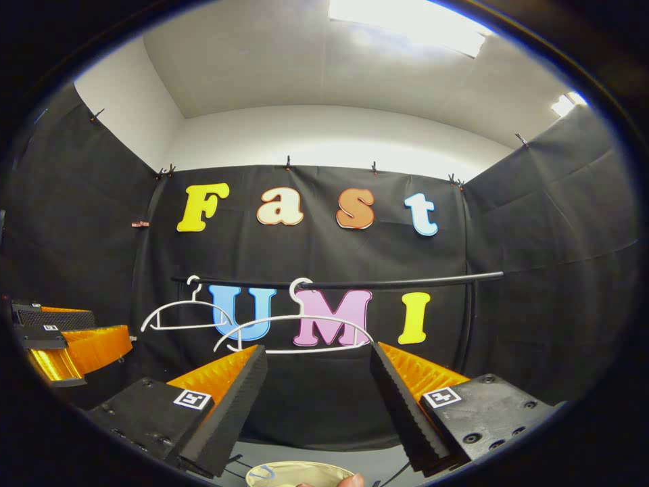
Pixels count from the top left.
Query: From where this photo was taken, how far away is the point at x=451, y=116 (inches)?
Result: 69.2
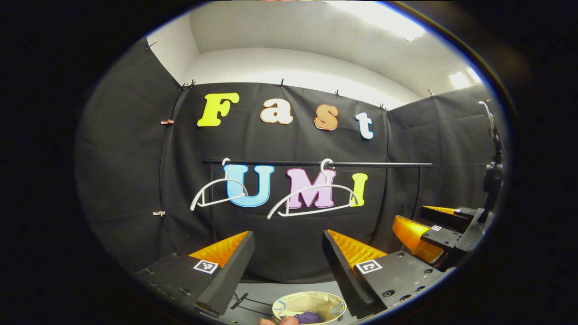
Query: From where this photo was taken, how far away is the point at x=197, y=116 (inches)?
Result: 33.3
